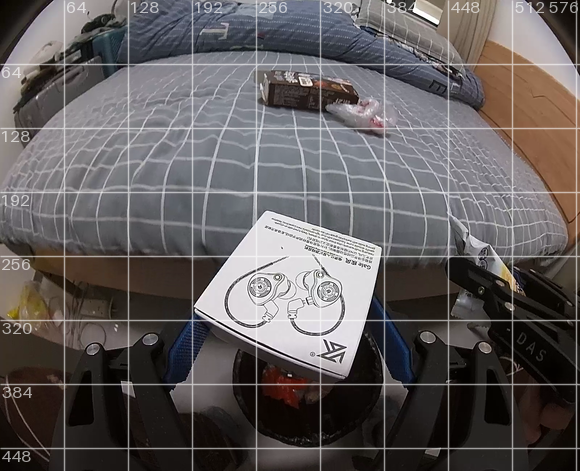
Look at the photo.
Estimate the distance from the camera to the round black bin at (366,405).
31.3 centimeters

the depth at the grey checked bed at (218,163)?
21.5 centimeters

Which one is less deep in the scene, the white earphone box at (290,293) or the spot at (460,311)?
The white earphone box at (290,293)

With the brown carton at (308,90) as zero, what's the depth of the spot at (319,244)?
-18.6 centimeters

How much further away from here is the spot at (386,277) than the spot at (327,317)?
23.4 centimeters

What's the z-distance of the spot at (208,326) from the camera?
9.3 centimeters

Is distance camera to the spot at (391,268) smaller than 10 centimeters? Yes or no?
No

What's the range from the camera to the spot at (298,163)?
22.8 centimeters

